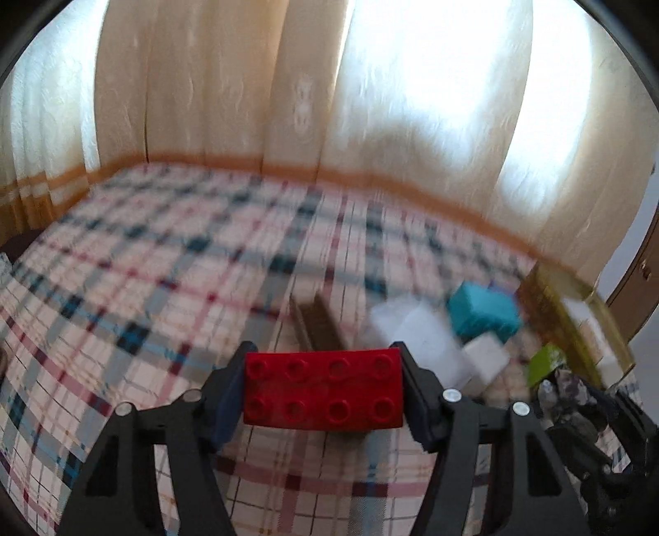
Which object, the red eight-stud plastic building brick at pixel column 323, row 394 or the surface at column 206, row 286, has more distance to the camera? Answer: the surface at column 206, row 286
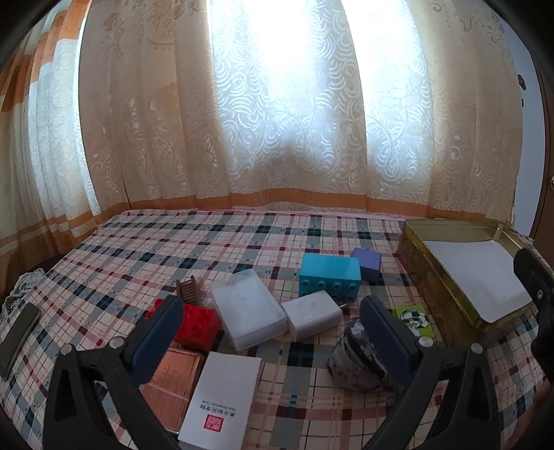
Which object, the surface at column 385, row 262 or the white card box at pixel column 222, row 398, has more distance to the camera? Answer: the surface at column 385, row 262
